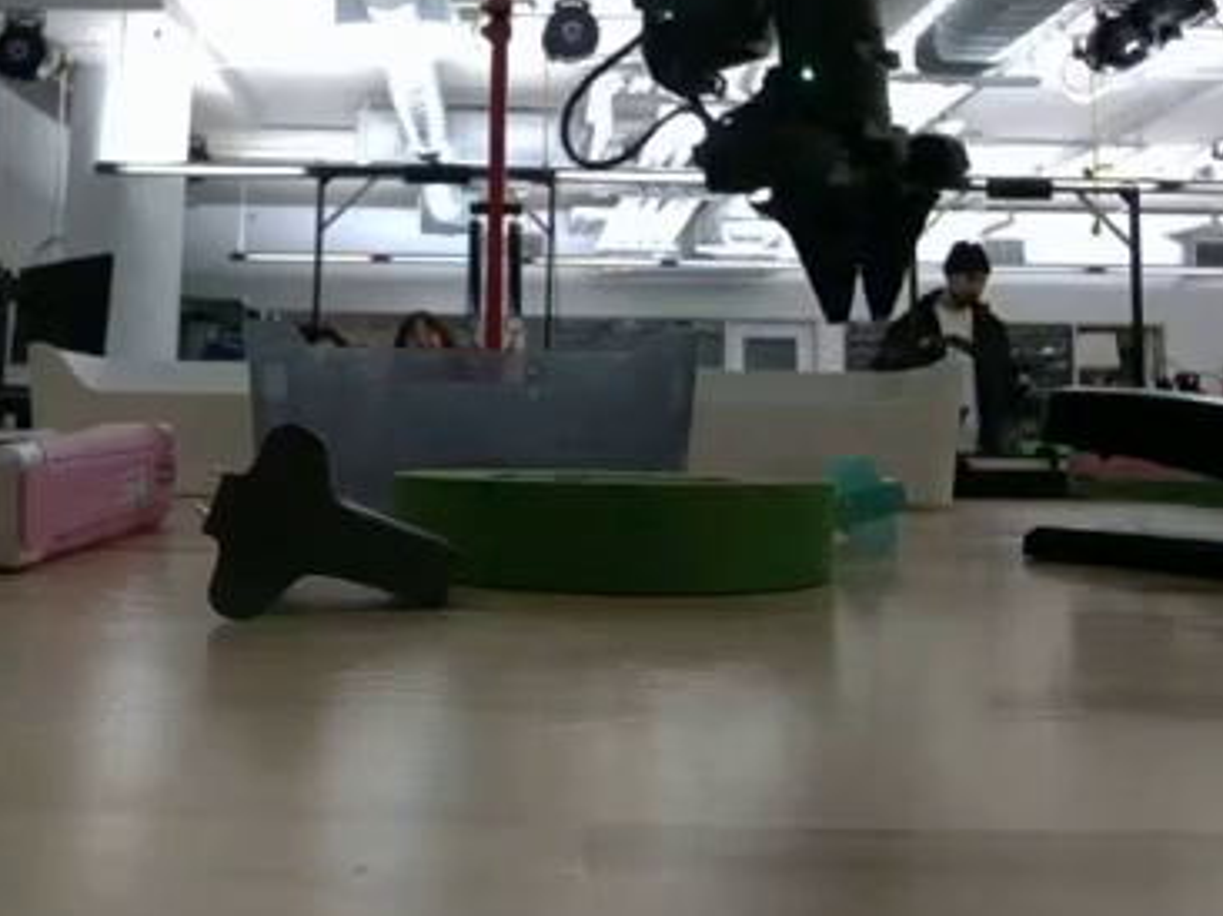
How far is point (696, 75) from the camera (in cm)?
65.3
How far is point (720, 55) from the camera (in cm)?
63.2
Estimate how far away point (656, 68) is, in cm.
65.3
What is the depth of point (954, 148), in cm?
63.8
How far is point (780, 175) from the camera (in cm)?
53.4
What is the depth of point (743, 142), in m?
0.55
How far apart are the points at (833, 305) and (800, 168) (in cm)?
9.8
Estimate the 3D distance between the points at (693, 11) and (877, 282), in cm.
18.8
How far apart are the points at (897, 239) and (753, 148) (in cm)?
12.9
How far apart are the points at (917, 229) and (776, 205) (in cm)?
9.7
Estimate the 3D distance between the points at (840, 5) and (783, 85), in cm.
5.1
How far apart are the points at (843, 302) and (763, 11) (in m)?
0.18
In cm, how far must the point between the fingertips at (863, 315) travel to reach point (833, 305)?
2.9
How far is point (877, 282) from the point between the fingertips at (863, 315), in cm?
2.9
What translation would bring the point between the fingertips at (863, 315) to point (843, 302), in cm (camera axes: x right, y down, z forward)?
-1.8, -0.7, -2.2
